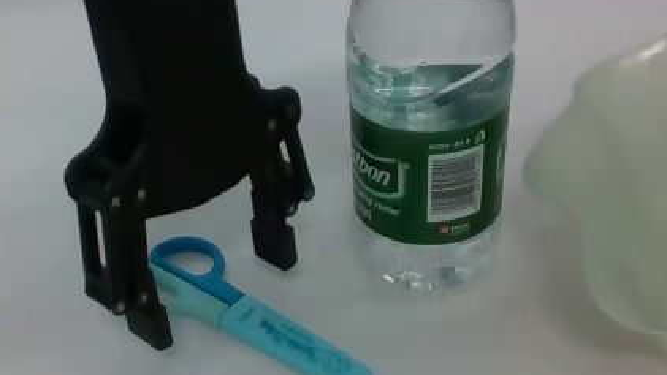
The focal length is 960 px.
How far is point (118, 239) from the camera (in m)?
0.32
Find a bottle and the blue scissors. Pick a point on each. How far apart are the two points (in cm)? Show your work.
Bottle: at (433, 16), depth ≈ 32.2 cm
Blue scissors: at (205, 298), depth ≈ 39.2 cm
Difference across the image ≈ 12.7 cm
Depth difference = 39.2 − 32.2 = 7.0 cm
Straight-line distance = √(difference across the image² + depth difference²) = √(12.7² + 7.0²) = 14.5 cm
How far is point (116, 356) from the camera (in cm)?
38.3
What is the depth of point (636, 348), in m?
0.36
